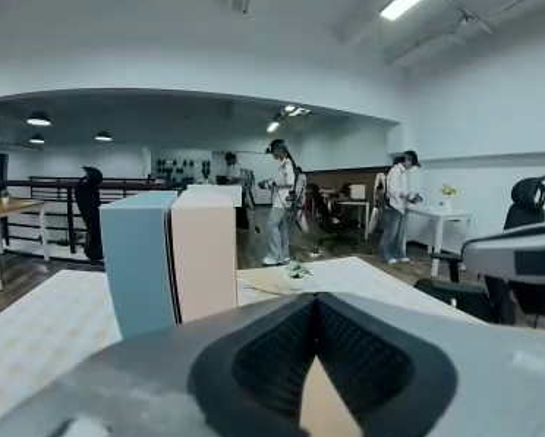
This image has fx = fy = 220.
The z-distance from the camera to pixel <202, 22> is 2.15 meters.
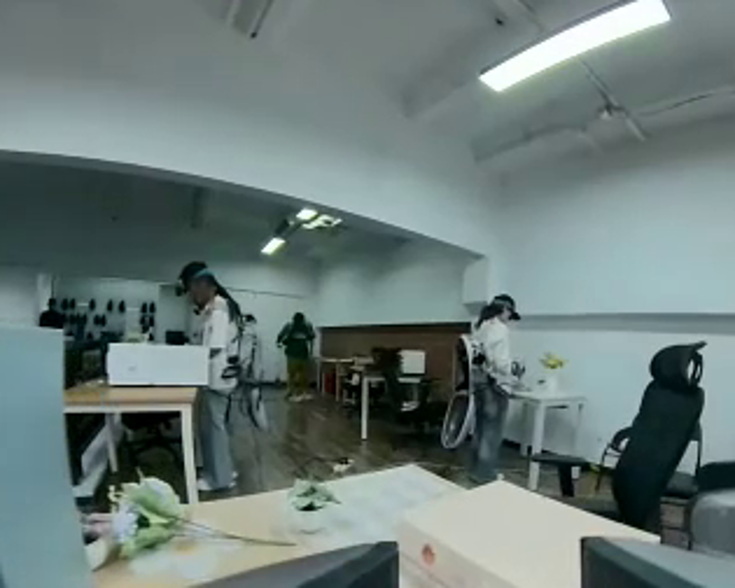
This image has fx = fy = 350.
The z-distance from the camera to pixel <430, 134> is 3.37 meters.
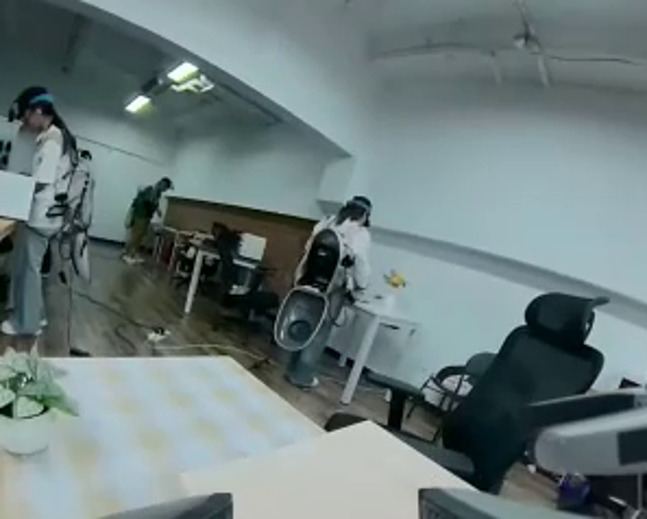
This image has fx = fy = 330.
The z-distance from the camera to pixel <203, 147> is 5.58 meters.
